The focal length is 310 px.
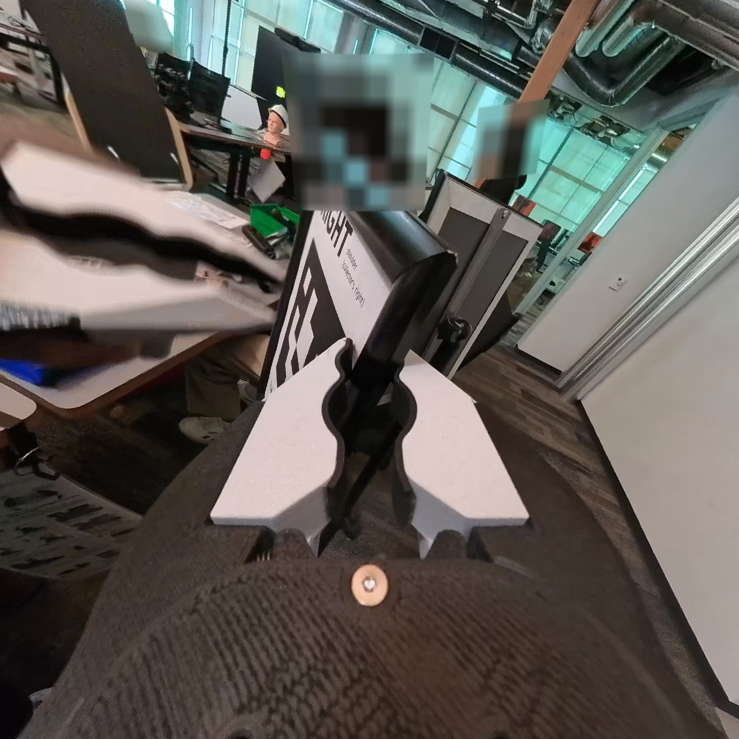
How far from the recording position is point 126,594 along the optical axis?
0.170ft

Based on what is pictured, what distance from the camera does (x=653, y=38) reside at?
263.5 cm

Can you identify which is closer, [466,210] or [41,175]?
[41,175]

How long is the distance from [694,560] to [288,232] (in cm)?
259.6

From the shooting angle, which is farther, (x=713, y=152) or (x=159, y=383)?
(x=713, y=152)

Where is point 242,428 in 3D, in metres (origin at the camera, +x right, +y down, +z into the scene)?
(-0.034, 0.016, 0.084)

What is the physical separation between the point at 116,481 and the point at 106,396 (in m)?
0.762

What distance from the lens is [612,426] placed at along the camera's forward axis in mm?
2587

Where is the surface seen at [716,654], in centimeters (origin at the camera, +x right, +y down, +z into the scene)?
(156.0, 128.0, 139.2)

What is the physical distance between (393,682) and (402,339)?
0.275 ft

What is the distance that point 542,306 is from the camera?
4.725 m

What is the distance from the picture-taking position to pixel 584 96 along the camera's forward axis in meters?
3.583

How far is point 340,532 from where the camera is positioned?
128.0 cm

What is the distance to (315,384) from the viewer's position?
10.1 cm

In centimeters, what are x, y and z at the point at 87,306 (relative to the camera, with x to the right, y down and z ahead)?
(-9.6, -2.2, 10.6)

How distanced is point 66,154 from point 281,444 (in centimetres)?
15.1

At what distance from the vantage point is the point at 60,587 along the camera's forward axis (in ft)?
2.813

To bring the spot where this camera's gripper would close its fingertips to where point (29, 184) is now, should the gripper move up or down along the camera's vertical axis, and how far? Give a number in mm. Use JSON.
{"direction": "up", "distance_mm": 54}

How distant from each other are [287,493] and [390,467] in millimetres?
1650

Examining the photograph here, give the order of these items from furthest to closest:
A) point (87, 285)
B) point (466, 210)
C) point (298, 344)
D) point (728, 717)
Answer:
point (728, 717)
point (466, 210)
point (298, 344)
point (87, 285)

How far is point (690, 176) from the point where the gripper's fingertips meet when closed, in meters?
3.862

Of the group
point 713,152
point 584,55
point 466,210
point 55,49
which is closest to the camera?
point 466,210

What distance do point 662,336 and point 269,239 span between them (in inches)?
122.79

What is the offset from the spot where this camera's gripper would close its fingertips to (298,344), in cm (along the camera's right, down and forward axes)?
(-5.2, -0.4, 7.3)

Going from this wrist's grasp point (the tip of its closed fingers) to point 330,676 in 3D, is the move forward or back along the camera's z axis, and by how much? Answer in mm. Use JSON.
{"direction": "back", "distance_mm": 112}

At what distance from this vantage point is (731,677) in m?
1.321
